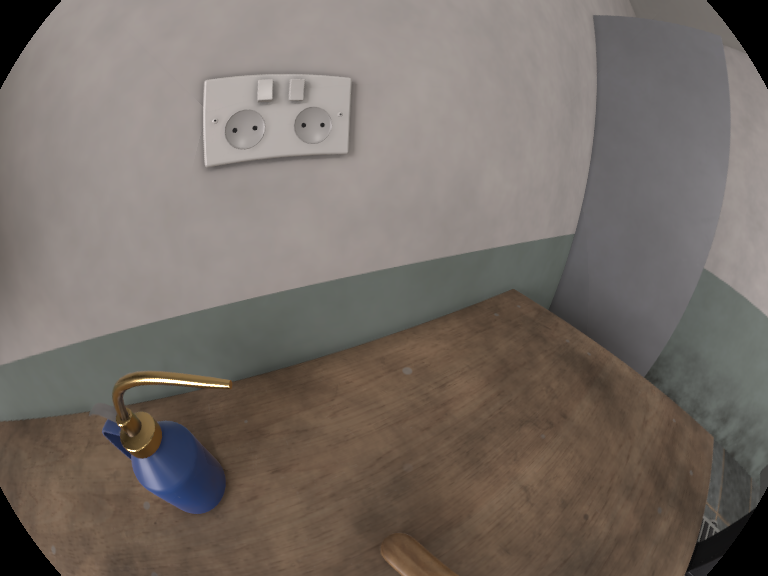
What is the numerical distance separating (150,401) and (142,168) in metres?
0.304

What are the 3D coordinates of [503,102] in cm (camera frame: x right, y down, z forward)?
(19.3, -29.9, 31.4)

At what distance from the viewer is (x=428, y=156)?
303 millimetres

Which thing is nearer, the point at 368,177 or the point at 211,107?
the point at 211,107

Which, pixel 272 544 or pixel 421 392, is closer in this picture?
pixel 272 544

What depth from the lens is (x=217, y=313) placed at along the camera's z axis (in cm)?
25.7

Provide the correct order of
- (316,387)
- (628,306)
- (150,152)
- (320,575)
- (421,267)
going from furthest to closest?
1. (628,306)
2. (421,267)
3. (316,387)
4. (150,152)
5. (320,575)

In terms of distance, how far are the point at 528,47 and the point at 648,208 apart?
1.800ft

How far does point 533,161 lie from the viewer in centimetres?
41.4

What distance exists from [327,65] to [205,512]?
46.2cm

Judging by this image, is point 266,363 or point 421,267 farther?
point 421,267

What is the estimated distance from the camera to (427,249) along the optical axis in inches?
14.83

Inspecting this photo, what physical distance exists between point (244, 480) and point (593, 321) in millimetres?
975

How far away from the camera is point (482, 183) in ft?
1.220

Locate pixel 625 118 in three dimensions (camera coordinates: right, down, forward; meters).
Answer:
(0.696, -0.489, 0.399)

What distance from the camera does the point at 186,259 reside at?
21.3 cm

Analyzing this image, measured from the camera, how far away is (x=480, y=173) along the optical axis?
360mm

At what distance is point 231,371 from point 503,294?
55.0 cm

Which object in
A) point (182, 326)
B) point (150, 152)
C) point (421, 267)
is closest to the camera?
point (150, 152)

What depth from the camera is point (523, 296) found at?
1.798ft

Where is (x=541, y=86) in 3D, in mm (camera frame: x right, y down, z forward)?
(308, -394, 334)

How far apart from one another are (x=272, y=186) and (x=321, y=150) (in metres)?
0.061

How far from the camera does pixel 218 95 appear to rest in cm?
15.2
